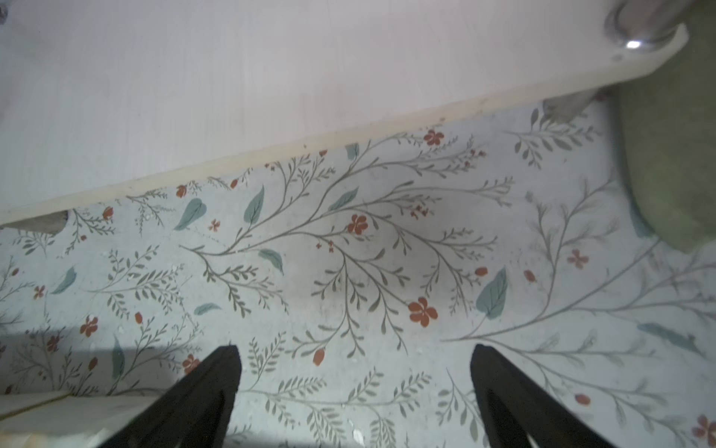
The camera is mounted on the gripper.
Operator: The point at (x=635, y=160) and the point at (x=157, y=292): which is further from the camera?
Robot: point at (x=157, y=292)
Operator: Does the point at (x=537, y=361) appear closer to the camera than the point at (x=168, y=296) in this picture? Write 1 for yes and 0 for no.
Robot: 1
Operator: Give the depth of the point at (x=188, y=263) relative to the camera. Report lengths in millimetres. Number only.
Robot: 216
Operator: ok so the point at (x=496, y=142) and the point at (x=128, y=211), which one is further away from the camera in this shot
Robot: point at (x=128, y=211)
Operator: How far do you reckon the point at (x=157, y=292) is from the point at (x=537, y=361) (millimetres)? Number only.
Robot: 293
